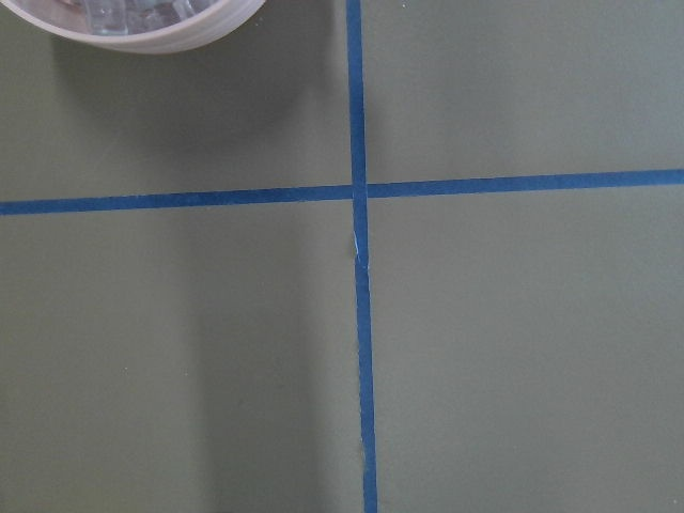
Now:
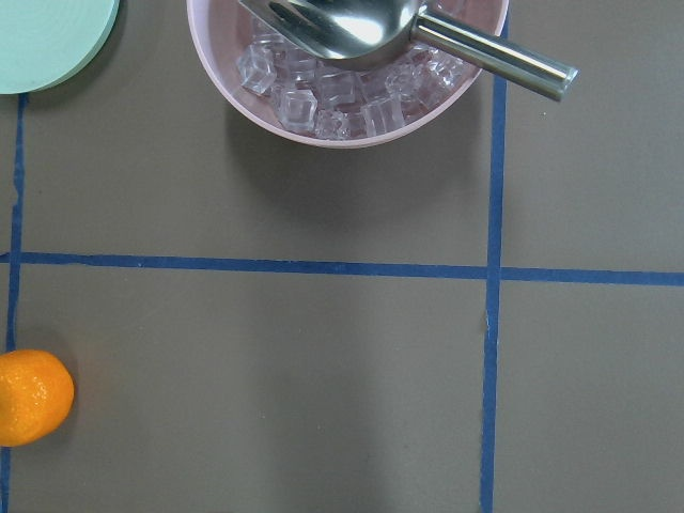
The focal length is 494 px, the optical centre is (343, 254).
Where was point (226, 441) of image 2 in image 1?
[88, 398]
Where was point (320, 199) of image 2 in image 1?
[164, 123]
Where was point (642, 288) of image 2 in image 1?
[520, 194]
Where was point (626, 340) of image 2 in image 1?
[506, 253]
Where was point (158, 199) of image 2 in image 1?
out of view
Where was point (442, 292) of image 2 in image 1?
[306, 217]
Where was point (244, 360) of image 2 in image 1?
[99, 309]
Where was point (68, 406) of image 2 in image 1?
out of view
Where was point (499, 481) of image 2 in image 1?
[380, 414]
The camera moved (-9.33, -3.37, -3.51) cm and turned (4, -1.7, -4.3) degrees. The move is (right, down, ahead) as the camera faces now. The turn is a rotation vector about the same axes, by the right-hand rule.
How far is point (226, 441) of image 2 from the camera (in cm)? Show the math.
Match in image 1: (88, 398)
Lens distortion: small
Corrected for the turn = (88, 398) rotated by (-4, 1.7, 4.3) degrees = (90, 414)
Parallax in x = 90 - 226 = -136 px
Pixels from centre = 90 - 343 = -253 px
Depth = (focal length · move right - pixels from centre · move ahead) / parallax = (494 · (-9.33) - (-253) · (-3.51)) / (-136) = (-4609.02 - 888.03) / (-136) = -5497.05 / (-136) = 40.4 cm
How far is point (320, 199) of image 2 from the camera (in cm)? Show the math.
Match in image 1: (164, 123)
Lens distortion: small
Corrected for the turn = (164, 123) rotated by (-4, 1.7, 4.3) degrees = (192, 148)
Parallax in x = 192 - 320 = -128 px
Pixels from centre = 192 - 343 = -151 px
Depth = (focal length · move right - pixels from centre · move ahead) / parallax = (494 · (-9.33) - (-151) · (-3.51)) / (-128) = (-4609.02 - 530.01) / (-128) = -5139.03 / (-128) = 40.1 cm
